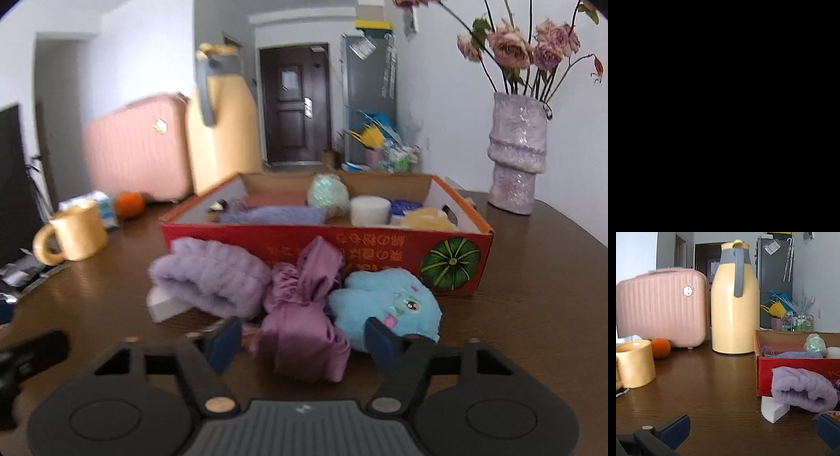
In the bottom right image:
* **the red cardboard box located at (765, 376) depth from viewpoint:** 317 millimeters
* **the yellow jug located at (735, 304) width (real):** 134 millimeters
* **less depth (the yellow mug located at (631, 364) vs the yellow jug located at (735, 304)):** the yellow mug
